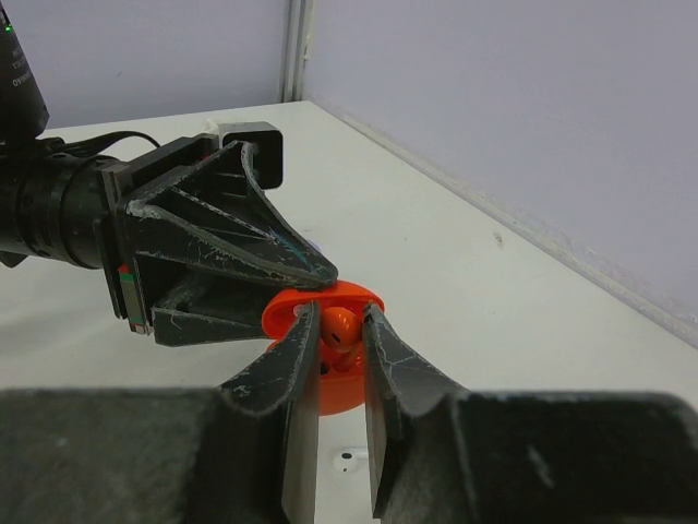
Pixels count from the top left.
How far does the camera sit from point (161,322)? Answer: Roughly 18.1 centimeters.
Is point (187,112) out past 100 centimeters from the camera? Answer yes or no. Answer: No.
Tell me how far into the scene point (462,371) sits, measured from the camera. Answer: Roughly 35.3 centimeters.
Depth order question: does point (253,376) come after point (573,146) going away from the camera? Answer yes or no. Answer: No.
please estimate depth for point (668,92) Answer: Roughly 38.8 centimeters.
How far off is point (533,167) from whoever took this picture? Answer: Roughly 50.7 centimeters.
